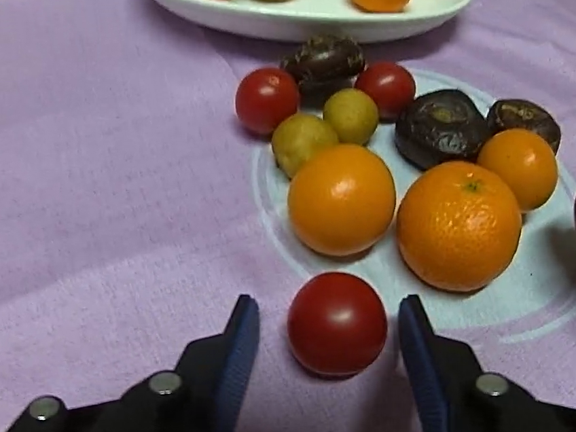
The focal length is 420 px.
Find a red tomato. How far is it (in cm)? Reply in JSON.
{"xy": [337, 333], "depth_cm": 10.7}
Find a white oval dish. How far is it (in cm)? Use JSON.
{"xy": [259, 19], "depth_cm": 19.0}
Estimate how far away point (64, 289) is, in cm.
12.4
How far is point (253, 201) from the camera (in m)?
0.159
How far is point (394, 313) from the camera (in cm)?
13.5
